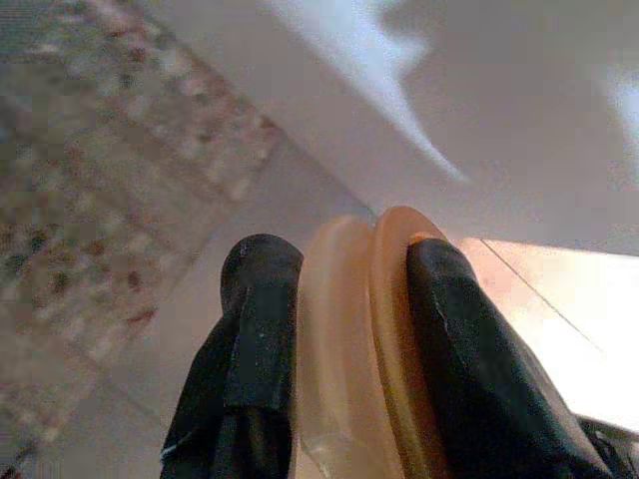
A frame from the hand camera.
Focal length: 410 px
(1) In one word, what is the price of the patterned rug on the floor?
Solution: Unknown
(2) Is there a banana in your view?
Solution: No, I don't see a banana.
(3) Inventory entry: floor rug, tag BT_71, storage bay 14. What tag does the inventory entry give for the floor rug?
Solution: The floor rug's tag is BT_71.
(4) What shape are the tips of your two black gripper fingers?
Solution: Rounded, blunt ends
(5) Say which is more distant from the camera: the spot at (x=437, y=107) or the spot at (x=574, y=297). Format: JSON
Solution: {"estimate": "spot at (x=574, y=297)"}
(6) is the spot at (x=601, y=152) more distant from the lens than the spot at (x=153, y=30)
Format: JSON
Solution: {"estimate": false}
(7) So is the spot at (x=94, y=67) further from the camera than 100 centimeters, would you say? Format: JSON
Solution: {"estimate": false}
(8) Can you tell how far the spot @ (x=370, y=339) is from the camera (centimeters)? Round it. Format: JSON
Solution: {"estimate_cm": 7}
